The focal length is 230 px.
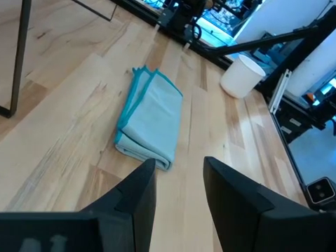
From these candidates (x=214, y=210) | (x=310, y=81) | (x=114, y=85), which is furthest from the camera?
(x=310, y=81)

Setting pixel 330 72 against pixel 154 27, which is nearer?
pixel 154 27

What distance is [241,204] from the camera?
2.70 inches

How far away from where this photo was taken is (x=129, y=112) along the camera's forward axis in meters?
0.335

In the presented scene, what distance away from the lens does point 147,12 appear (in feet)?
2.328

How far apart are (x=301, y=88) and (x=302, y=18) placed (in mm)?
1372

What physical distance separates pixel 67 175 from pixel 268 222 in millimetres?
225

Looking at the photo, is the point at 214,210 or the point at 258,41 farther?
the point at 258,41

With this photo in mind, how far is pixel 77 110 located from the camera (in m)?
0.304

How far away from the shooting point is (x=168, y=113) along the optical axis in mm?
395

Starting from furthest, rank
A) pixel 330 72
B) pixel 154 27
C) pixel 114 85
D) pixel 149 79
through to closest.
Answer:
pixel 330 72 > pixel 154 27 > pixel 149 79 > pixel 114 85

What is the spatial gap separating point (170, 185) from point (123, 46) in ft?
1.131

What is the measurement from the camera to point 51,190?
8.49 inches

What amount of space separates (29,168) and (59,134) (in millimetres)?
56

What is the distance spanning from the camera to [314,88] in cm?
381.8

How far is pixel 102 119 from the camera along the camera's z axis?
318 mm

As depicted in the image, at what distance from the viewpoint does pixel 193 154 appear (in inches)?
14.78

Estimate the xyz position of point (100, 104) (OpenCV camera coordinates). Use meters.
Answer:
(-0.101, -0.032, 0.337)

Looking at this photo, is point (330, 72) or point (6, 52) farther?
point (330, 72)

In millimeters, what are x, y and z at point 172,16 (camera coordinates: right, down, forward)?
(14, -333, 693)

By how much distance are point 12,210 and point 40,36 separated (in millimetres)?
302

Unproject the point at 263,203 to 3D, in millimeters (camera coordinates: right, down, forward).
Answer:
(26, 21, 63)
